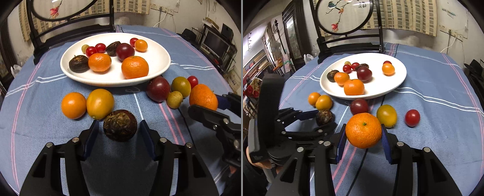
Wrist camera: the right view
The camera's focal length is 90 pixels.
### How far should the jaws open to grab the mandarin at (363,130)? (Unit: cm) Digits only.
4.4

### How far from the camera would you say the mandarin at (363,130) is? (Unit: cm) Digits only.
9.7

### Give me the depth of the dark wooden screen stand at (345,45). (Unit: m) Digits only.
0.410

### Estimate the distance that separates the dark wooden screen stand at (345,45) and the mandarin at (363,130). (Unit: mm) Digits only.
461

